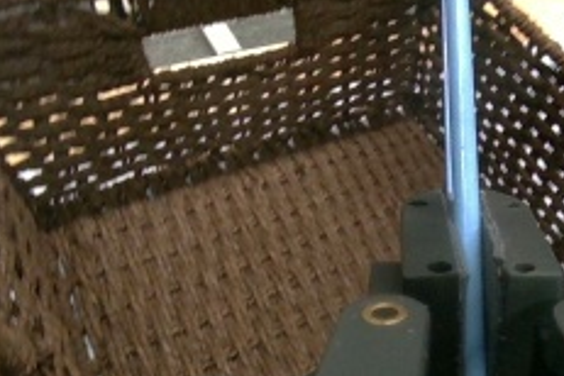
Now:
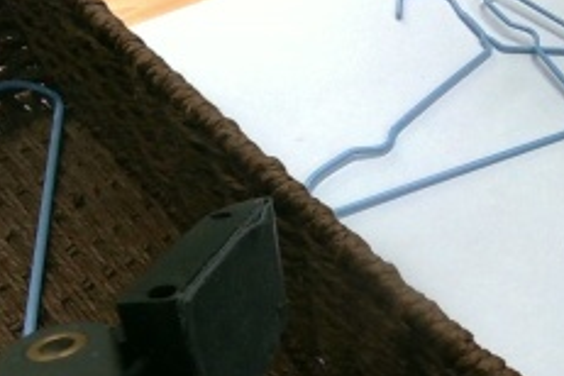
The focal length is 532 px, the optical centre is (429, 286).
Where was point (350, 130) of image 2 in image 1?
out of view
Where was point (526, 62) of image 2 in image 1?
out of view
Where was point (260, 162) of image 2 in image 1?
out of view
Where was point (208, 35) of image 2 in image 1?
hidden
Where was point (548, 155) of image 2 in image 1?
out of view
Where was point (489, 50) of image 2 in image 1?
out of view
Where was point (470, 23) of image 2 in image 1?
out of view
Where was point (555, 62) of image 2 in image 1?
out of view
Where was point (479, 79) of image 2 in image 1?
out of view
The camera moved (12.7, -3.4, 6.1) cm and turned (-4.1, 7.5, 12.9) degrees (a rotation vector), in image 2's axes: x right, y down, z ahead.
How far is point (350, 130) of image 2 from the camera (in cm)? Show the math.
Same point in image 1: out of view, so can't triangulate
Depth by eye ≈ 34.4 cm
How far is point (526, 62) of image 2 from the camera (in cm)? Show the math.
Same point in image 1: out of view, so can't triangulate
Depth by eye ≈ 41.3 cm
